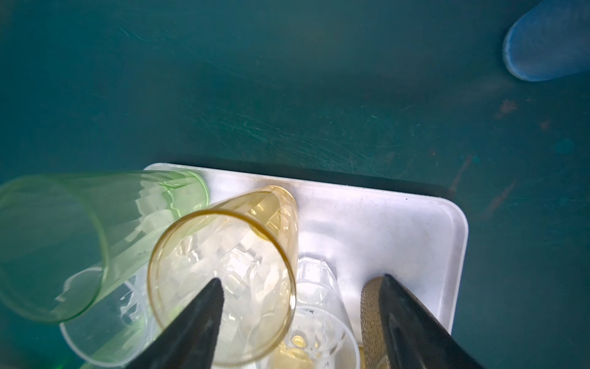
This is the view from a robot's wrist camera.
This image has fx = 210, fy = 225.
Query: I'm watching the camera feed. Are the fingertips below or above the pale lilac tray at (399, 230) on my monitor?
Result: below
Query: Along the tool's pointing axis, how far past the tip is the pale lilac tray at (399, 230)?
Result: 126 millimeters
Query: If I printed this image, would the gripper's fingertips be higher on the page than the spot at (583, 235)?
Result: no
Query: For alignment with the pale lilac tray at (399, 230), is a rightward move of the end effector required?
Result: yes
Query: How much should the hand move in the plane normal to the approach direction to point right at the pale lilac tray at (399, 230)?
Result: right by 120 millimeters and down by 73 millimeters
